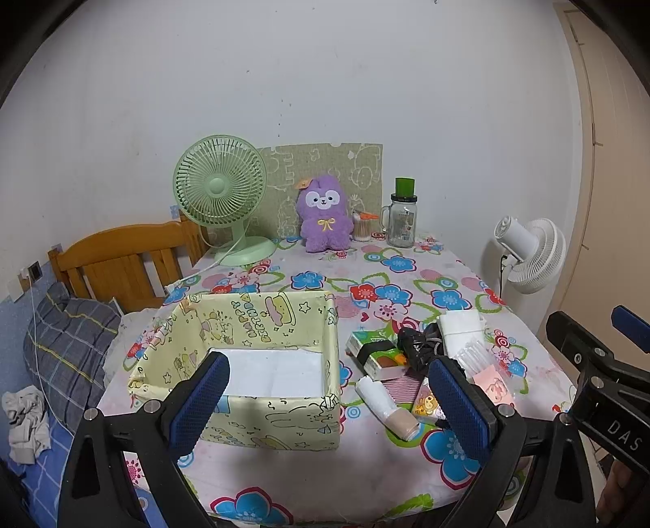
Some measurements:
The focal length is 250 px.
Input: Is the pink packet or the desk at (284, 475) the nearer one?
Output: the desk
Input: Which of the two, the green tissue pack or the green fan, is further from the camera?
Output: the green fan
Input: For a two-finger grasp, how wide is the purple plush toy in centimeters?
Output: 13 centimetres
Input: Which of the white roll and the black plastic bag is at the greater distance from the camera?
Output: the black plastic bag
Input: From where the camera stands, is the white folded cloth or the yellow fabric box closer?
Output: the yellow fabric box
